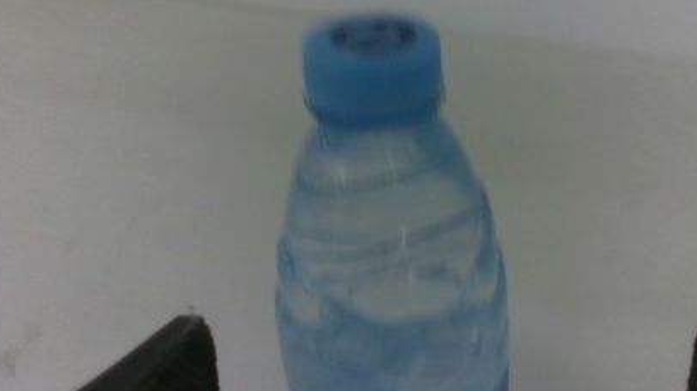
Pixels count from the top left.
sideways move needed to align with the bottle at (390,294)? 0.011 m to the left.
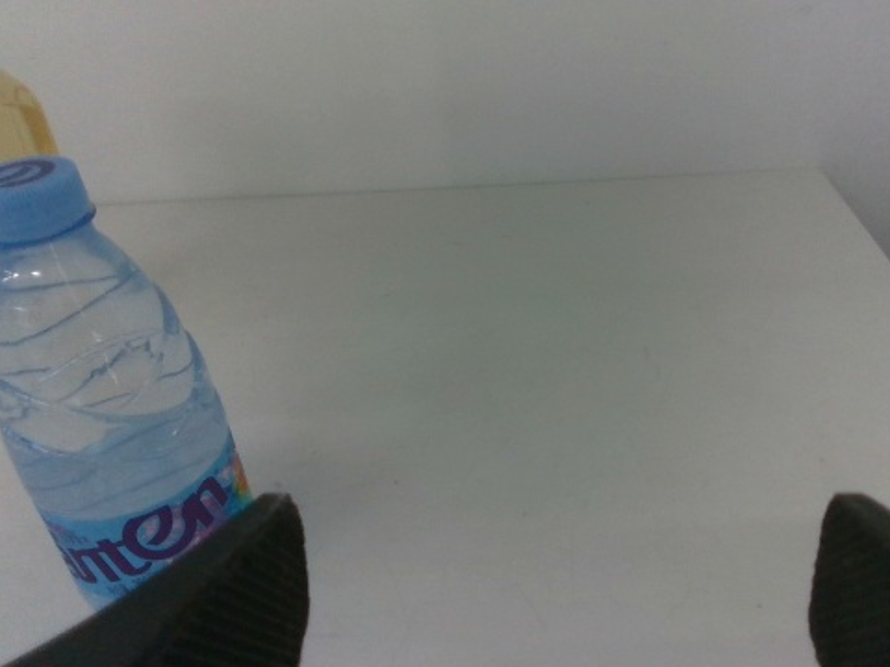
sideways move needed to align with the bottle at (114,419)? 0.126 m to the left.
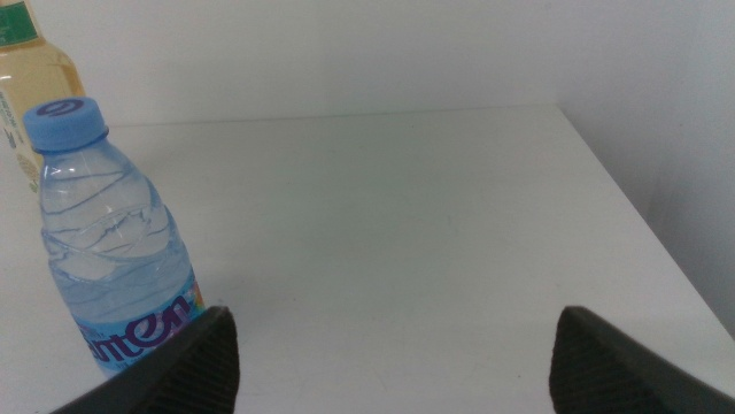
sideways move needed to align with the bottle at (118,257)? 0.126 m to the left.
